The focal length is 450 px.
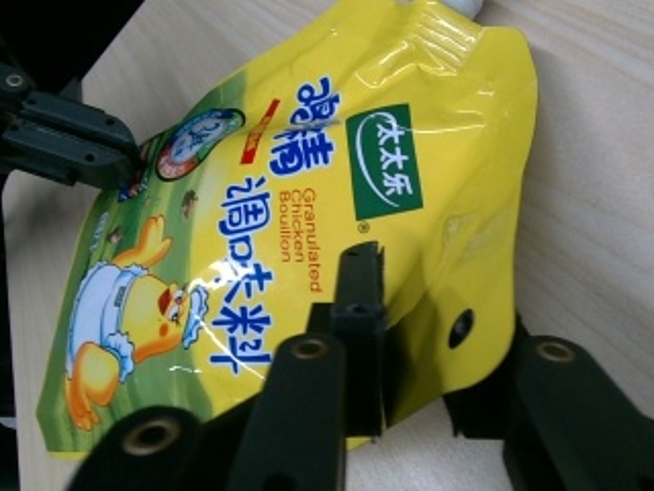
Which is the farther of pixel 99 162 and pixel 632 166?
pixel 99 162

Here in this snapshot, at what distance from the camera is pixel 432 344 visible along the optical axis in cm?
8.1

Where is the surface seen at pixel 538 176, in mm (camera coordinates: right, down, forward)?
(56, -18, 113)

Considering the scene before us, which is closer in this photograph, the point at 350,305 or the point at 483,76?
the point at 350,305

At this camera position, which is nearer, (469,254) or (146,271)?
(469,254)

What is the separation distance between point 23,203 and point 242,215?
9.94 inches

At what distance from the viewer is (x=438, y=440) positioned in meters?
0.106

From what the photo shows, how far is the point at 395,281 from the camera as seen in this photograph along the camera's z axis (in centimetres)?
9.5

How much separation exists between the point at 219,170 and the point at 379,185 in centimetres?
5.9

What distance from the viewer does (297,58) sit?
0.170 metres

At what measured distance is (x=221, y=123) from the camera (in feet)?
0.580

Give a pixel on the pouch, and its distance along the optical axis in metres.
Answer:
(266, 234), 0.134 metres

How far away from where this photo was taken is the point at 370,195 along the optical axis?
0.124m

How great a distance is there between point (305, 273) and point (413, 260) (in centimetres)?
4.1

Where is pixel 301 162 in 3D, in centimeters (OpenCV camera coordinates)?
(-0.7, -2.5, 13.5)

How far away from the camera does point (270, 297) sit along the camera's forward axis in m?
0.129

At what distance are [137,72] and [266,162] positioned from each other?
198 millimetres

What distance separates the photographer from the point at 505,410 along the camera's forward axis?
0.065 m
